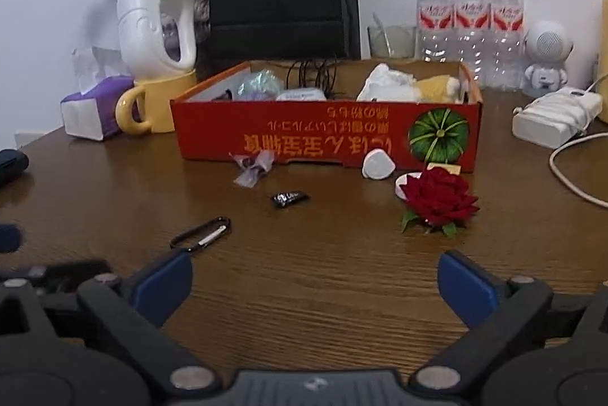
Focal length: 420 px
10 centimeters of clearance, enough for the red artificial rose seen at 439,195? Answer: yep
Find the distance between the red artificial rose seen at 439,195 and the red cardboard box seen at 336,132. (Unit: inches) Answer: 5.3 inches
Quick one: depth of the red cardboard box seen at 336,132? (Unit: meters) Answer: 0.407 meters
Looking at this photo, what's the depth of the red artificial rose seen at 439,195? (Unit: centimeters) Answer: 30.8 centimeters
